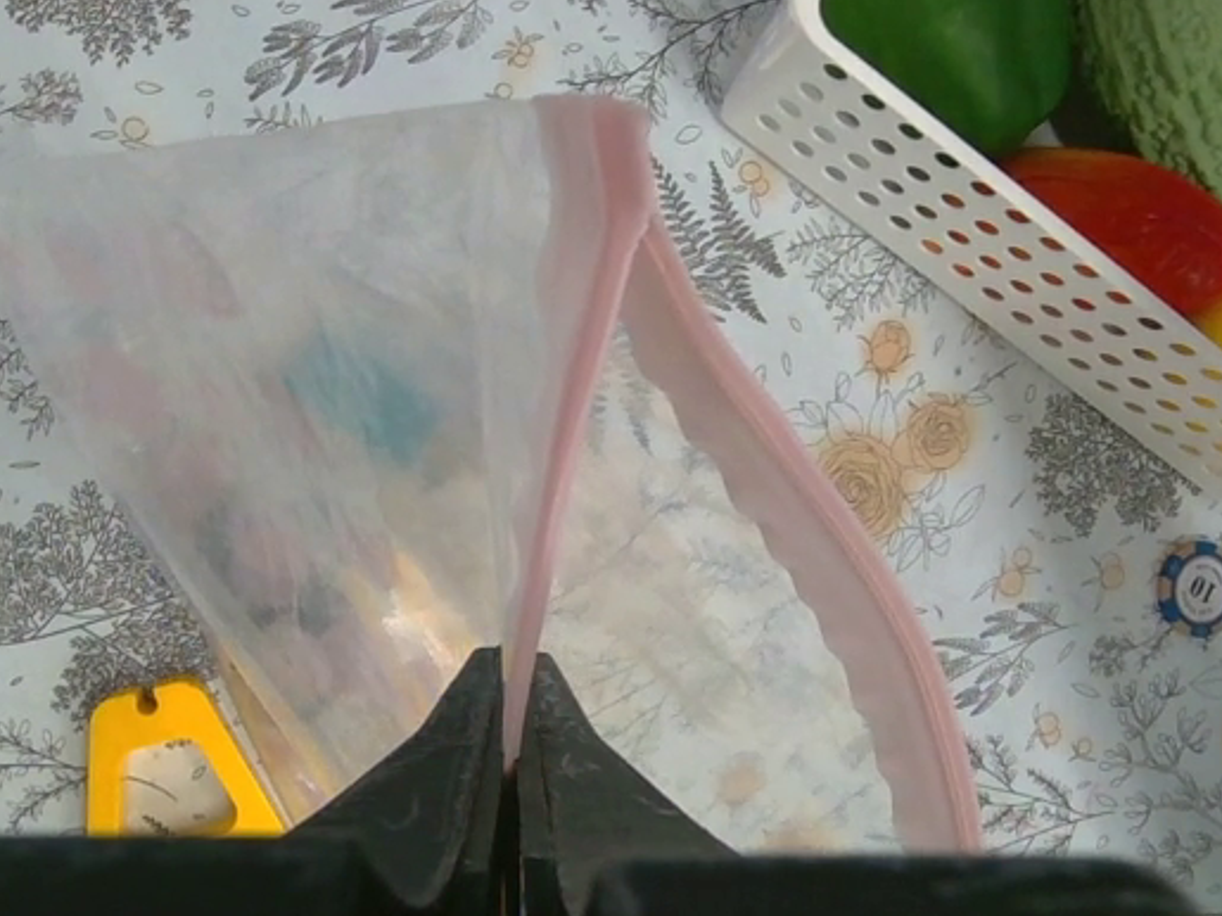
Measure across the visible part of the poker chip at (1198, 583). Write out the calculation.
Actual size ≈ 4.1 cm
Opposite edges: (1198, 539), (1198, 637)
Size in pixels = 637 - 539 = 98 px
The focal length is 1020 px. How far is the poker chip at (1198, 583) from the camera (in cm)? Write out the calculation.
Distance = focal length * actual size / size in pixels = 1020 * 4.1 / 98 = 42.7 cm
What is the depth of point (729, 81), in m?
0.371
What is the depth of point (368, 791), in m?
0.091
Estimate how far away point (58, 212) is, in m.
0.318
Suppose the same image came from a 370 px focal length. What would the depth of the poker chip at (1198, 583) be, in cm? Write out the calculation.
Distance = focal length * actual size / size in pixels = 370 * 4.1 / 98 = 15.5 cm
